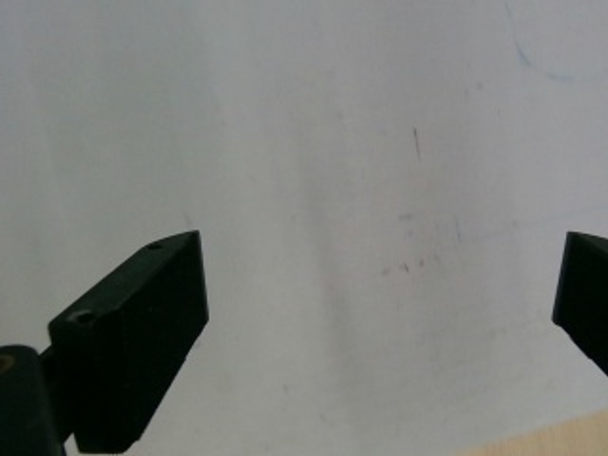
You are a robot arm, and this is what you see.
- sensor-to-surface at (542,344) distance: 9.7 in
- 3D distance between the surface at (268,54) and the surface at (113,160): 3.8 in
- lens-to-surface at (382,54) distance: 8.2 in
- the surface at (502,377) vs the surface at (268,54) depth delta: 1.5 in
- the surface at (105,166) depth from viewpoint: 8.7 in
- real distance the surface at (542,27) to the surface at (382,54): 3.5 in
